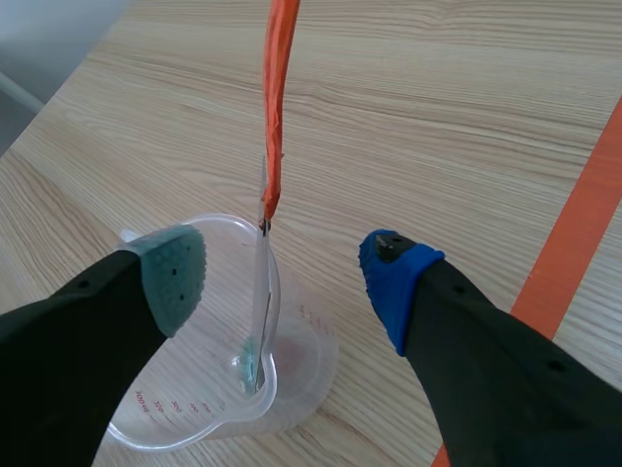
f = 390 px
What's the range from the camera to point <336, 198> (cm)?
25.7 cm
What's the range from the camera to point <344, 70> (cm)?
30.9 cm
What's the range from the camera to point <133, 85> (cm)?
46.5 cm
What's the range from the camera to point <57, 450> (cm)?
7.8 cm
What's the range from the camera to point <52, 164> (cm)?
46.7 cm
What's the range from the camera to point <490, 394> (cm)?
7.3 cm
